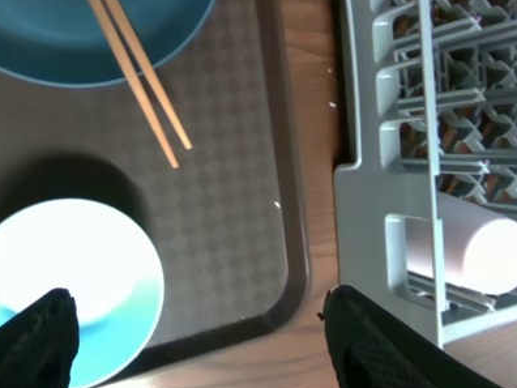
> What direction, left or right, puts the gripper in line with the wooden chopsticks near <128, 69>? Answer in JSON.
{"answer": "left"}
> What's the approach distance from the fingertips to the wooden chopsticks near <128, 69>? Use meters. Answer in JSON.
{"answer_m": 0.188}
